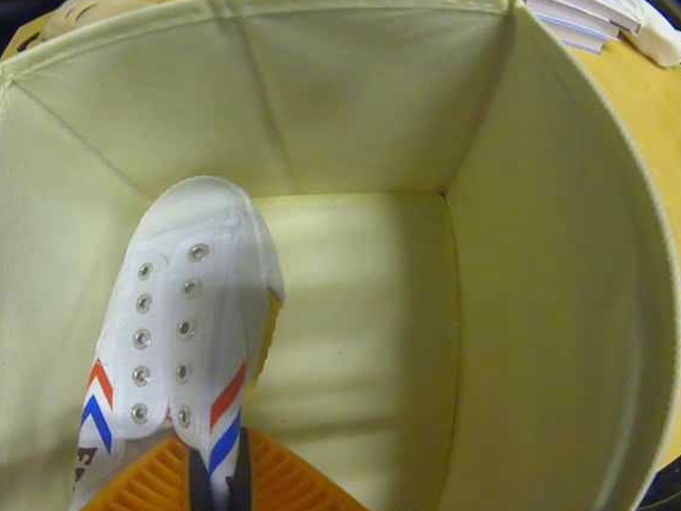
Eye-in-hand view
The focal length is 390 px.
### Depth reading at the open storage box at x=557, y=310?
13 centimetres.

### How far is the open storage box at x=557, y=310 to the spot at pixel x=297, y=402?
17 centimetres.

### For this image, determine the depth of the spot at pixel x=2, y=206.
12 centimetres.

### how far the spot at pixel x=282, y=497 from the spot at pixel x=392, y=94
19 centimetres.

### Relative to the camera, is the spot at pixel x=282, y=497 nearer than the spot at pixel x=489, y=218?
Yep.

